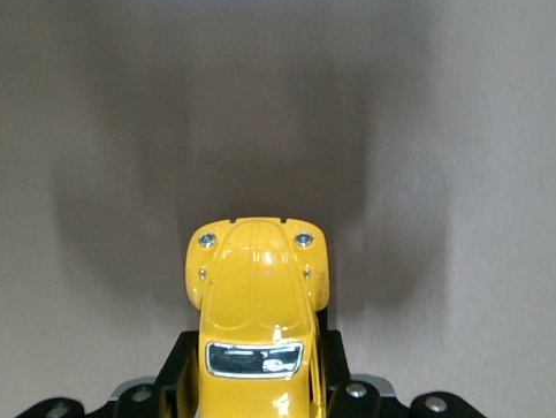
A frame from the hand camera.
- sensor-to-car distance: 12.8 centimeters
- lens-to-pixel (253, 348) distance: 12.7 centimeters
